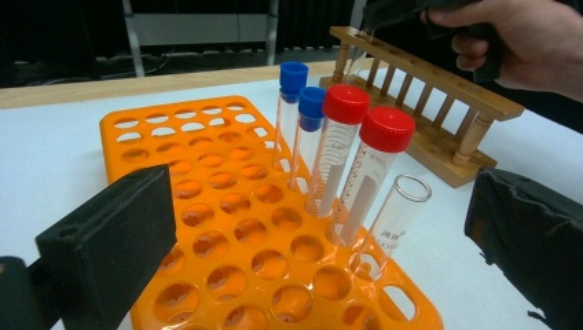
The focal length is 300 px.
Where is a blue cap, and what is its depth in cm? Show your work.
Position in the image: (292, 69)
Opposite edges: (294, 62), (294, 94)
Size in pixels = 94 - 62 = 32 px
Real size ≈ 1.8 cm
Depth = focal length * real size / size in pixels = 300 * 1.8 / 32 = 16.9 cm
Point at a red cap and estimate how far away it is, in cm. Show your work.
Position in the image: (387, 129)
Opposite edges: (364, 119), (411, 140)
Size in pixels = sqrt((411 - 364)^2 + (140 - 119)^2) = 51 px
Real size ≈ 2.0 cm
Depth = focal length * real size / size in pixels = 300 * 2.0 / 51 = 11.8 cm
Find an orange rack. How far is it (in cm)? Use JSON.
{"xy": [256, 274], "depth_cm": 14.8}
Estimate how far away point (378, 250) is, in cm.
13.7
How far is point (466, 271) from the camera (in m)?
0.219
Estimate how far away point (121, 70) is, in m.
1.785
